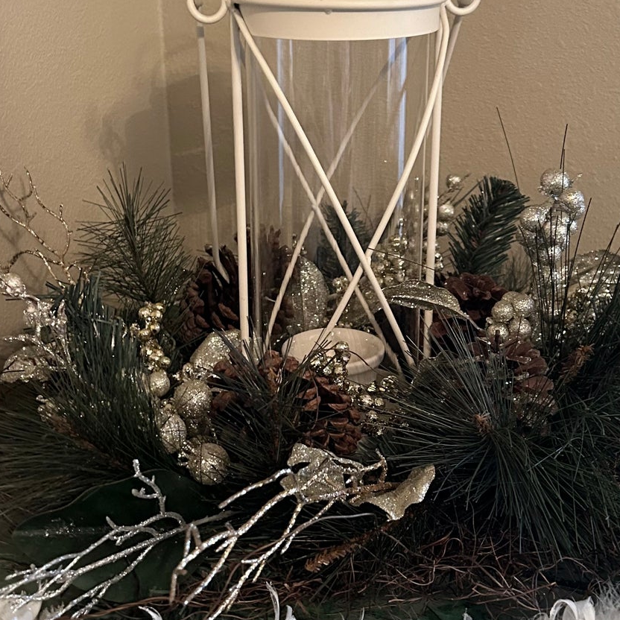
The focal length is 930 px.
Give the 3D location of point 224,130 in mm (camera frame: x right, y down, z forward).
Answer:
(-93, -197, 1024)

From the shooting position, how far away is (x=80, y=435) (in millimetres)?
629

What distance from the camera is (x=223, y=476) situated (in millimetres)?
621

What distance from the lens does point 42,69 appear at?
0.85 m

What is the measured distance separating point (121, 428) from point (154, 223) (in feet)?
0.89

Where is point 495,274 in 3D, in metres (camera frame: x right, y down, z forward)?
(0.17, -0.03, 0.86)

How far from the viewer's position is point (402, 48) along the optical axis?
0.66 m

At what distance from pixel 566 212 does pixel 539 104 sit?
0.77ft

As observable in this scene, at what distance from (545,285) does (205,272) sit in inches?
11.3

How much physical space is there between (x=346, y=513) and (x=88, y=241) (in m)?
0.40

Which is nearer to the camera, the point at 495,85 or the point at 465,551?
the point at 465,551

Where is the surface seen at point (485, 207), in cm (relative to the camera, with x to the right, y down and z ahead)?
(16, -9, 85)

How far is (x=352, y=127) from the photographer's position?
26.6 inches

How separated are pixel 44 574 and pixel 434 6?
0.44m

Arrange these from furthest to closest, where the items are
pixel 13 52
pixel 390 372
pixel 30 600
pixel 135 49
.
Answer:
pixel 135 49 → pixel 13 52 → pixel 390 372 → pixel 30 600

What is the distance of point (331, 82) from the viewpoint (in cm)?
66

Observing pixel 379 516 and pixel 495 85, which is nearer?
pixel 379 516

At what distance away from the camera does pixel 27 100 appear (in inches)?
33.2

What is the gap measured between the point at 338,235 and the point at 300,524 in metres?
0.24

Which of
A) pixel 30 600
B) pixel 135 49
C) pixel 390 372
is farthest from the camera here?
pixel 135 49

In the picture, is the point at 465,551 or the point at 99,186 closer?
the point at 465,551

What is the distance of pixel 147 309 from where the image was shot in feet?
2.40

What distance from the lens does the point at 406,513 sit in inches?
23.3
